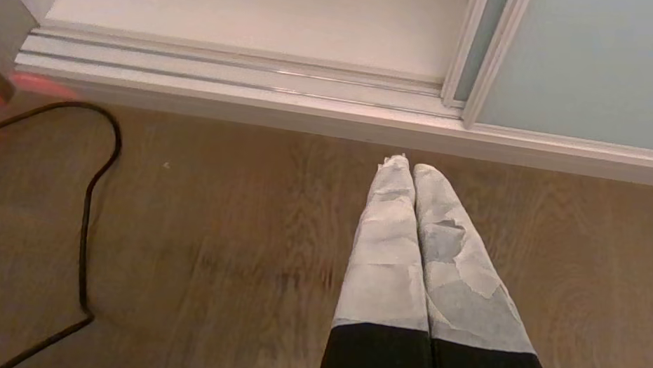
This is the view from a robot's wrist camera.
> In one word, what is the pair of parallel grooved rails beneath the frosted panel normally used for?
Sliding
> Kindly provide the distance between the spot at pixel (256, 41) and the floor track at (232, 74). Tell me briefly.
Somewhere around 0.082 meters.
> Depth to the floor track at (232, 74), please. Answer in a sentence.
The floor track at (232, 74) sits about 0.824 meters away.
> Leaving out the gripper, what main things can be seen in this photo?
Wooden floor, black cable, sliding door and its tracks
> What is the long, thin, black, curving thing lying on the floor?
A cable
